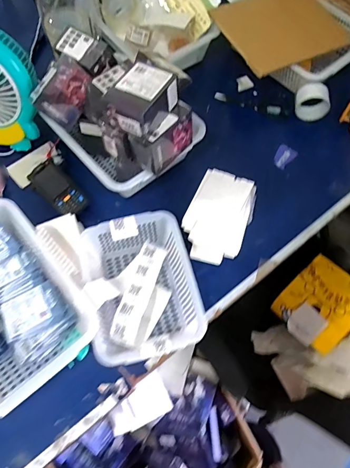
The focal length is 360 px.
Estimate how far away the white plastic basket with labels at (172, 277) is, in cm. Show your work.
Opposite edges: (106, 221), (139, 362)
Physical size ≈ 28.1 cm
Apparent size = √((139 − 106)² + (362 − 221)²) = 145 px
Depth = focal length × physical size / apparent size = 360 × 28.1 / 145 = 69.8 cm
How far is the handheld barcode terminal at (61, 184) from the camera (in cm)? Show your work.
Opposite edges: (36, 167), (80, 212)
Physical size ≈ 14.6 cm
Apparent size = √((80 − 36)² + (212 − 167)²) = 63 px
Depth = focal length × physical size / apparent size = 360 × 14.6 / 63 = 83.4 cm
